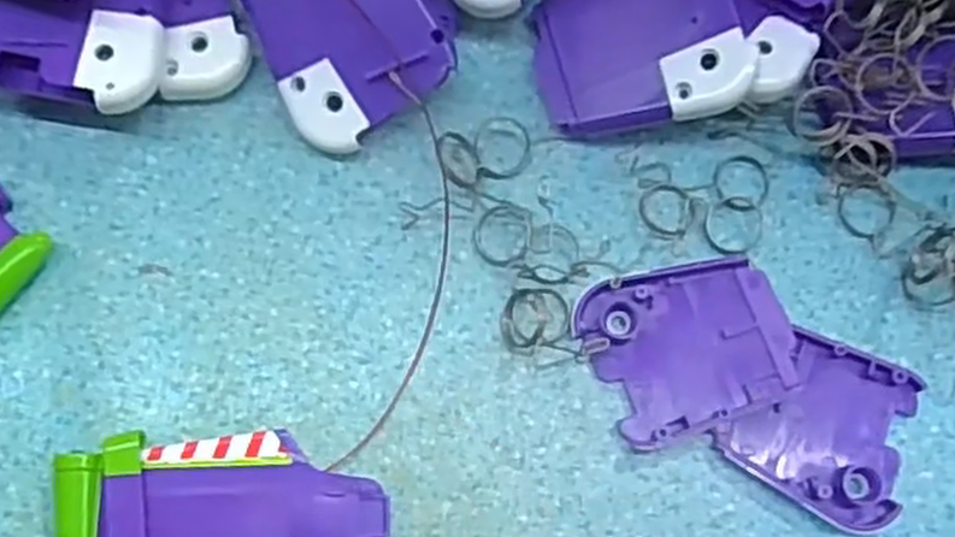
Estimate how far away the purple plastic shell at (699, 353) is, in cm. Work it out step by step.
Edges: (598, 378), (779, 301)
Real size: about 6.1 cm
Size in the image = sqrt((779 - 598)^2 + (378 - 301)^2) = 197 px
Focal length: about 930 px
Distance from the camera = focal length * real size / size in the image = 930 * 6.1 / 197 = 28.8 cm
